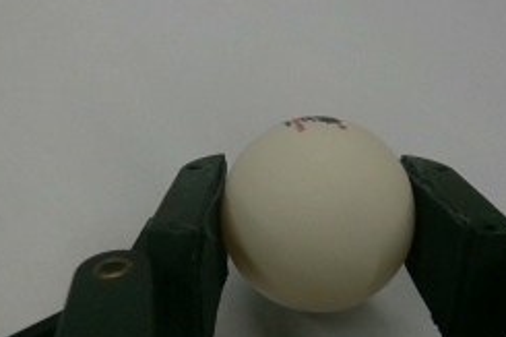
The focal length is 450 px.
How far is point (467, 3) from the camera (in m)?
0.183
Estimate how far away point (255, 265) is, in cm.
7.7
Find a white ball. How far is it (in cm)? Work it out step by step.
Location: (317, 199)
Endpoints: (318, 118), (318, 311)
Apparent span = 311 - 118 = 193 px
True span ≈ 3.3 cm
Distance from the camera = focal length · true span / apparent span = 450 · 3.3 / 193 = 7.7 cm
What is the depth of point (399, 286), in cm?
11.8
